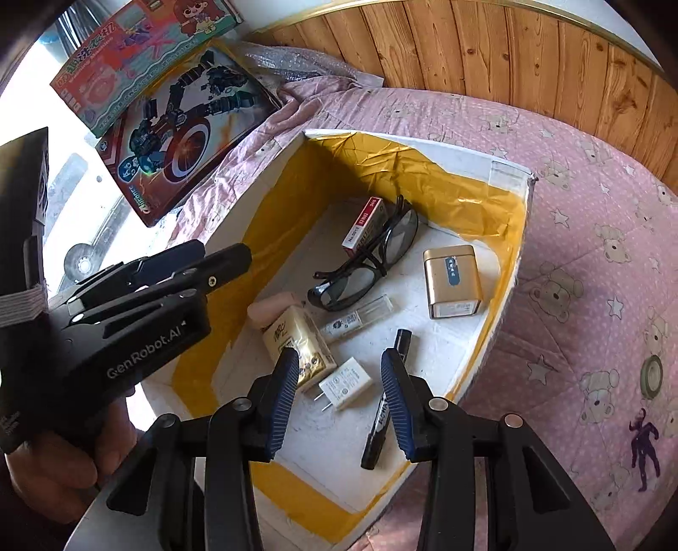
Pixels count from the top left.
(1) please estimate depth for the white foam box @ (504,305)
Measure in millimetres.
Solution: Looks like 108 millimetres.
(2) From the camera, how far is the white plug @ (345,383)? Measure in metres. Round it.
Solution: Roughly 0.22 metres.
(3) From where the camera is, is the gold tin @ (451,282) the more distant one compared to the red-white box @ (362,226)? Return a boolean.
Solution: False
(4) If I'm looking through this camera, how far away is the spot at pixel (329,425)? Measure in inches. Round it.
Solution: Looks like 9 inches.
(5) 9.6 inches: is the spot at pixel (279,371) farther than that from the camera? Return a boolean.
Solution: False
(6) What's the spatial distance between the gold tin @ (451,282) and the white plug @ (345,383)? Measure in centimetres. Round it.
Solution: Approximately 13 centimetres.
